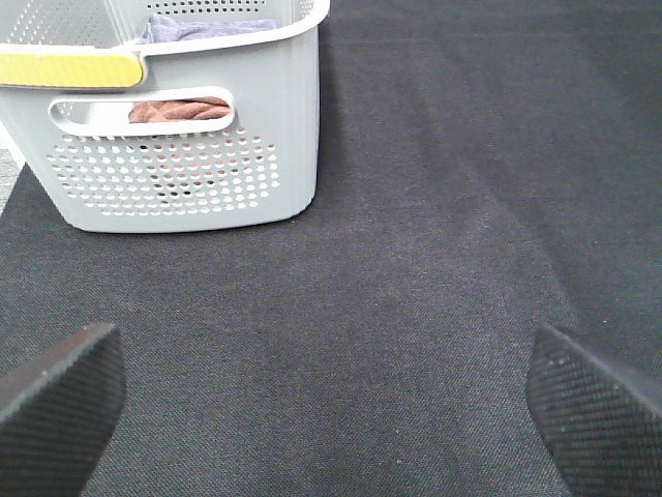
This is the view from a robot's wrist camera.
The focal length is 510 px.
### Can you tell how far the surface at (101, 226) is from the camera in mm?
410 millimeters

### Can you tell how far the surface at (518, 176) is from the camera in mm?
458 millimeters

### Can you tell how far the surface at (96, 178) is from the camera in mm?
364 millimeters

### Can you tell how far the surface at (417, 425) is from the camera in mm?
322 millimeters

### Can you tell how far the surface at (471, 41) is from the camera in mm?
597 millimeters

